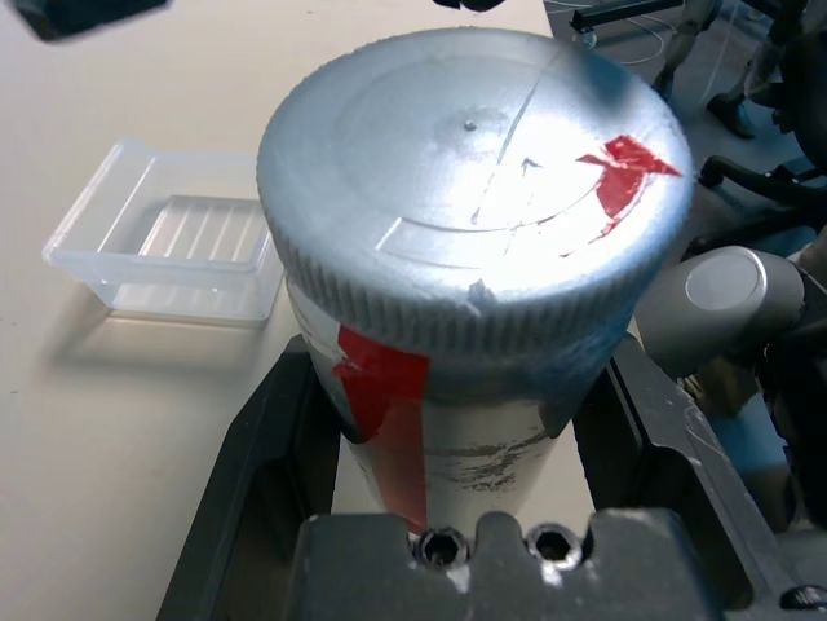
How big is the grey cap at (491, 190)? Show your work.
Actual span ≈ 6.0 cm
Endpoints: (260, 190), (690, 190)
Apparent span = 690 - 260 = 430 px
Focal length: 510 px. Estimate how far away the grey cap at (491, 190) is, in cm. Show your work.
Depth = focal length · actual span / apparent span = 510 · 6.0 / 430 = 7.1 cm
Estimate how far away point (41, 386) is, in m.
0.233
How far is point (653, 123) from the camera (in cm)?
7.7
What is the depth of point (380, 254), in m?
0.063
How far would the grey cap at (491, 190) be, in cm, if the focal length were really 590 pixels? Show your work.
Depth = focal length · actual span / apparent span = 590 · 6.0 / 430 = 8.2 cm
